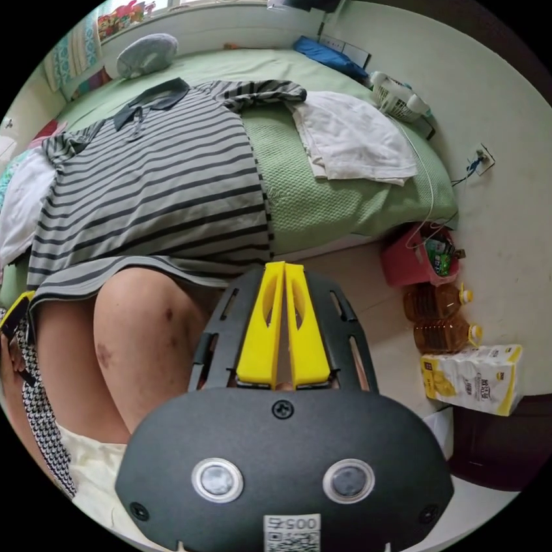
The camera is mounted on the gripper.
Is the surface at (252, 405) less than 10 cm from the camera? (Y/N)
Y.
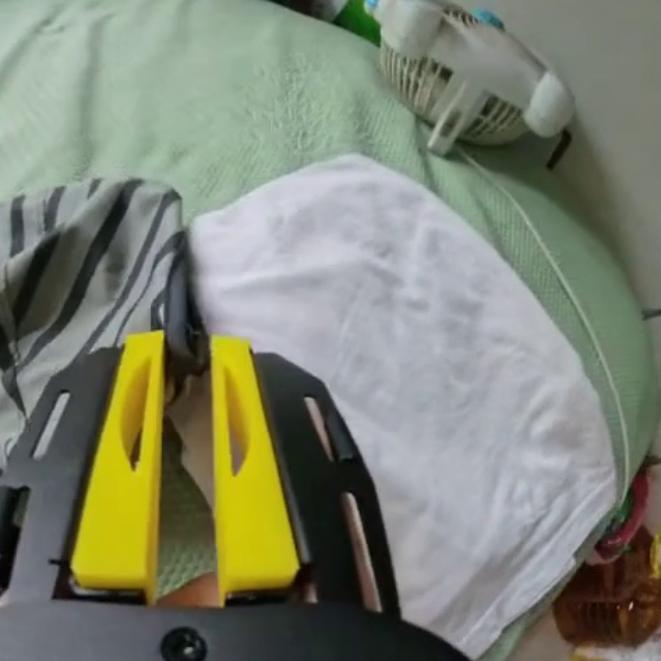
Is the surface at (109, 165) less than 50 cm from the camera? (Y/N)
Y.
